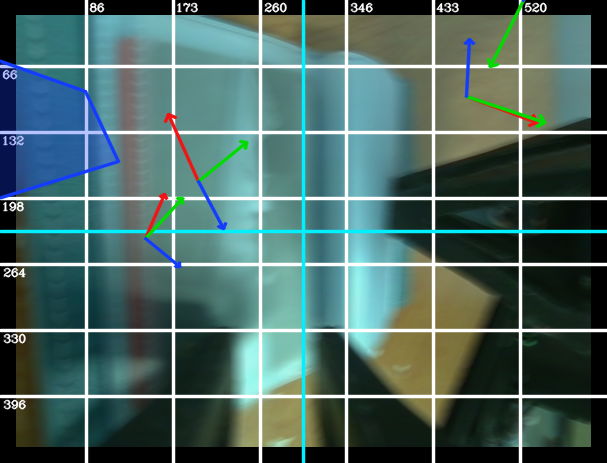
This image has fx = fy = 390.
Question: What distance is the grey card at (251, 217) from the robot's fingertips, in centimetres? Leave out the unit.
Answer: 3.3

